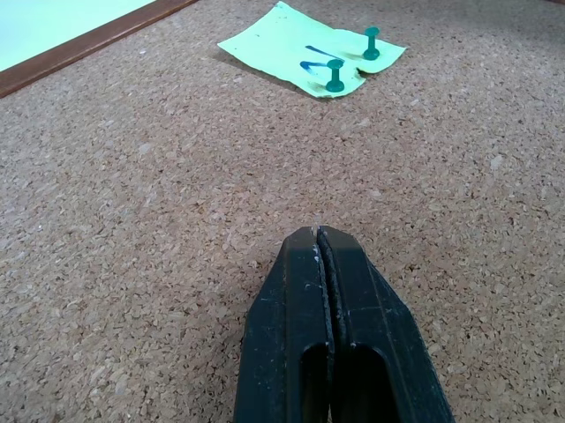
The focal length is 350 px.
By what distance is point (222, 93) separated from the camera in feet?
0.51

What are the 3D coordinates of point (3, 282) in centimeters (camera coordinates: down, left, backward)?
(2.1, 8.5, -10.5)

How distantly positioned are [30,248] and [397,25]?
0.20m

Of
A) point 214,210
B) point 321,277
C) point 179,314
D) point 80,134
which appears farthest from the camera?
point 80,134

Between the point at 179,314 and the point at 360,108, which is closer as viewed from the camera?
the point at 179,314

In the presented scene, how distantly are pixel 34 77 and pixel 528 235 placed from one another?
0.722 ft

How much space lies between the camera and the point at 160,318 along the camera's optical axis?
9.6 centimetres

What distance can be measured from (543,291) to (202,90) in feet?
0.48

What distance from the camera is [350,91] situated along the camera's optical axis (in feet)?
0.50

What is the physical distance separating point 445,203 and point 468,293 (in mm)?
32

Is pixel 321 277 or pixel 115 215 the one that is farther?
pixel 115 215

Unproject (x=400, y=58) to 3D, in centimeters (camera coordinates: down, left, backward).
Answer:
(-7.5, -5.7, -16.6)

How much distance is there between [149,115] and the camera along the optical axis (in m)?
0.15

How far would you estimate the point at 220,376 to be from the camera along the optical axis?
86 mm

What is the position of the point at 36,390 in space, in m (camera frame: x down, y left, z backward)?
(0.045, 0.062, -0.086)

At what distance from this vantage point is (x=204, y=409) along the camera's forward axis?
0.08 m

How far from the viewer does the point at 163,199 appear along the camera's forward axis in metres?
0.12

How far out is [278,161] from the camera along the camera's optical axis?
129mm

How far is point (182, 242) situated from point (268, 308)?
0.170ft

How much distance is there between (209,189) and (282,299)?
6.4cm

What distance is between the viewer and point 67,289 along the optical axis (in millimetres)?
102

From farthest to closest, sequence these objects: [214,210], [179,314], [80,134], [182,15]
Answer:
[182,15], [80,134], [214,210], [179,314]

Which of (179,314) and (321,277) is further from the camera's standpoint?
(179,314)
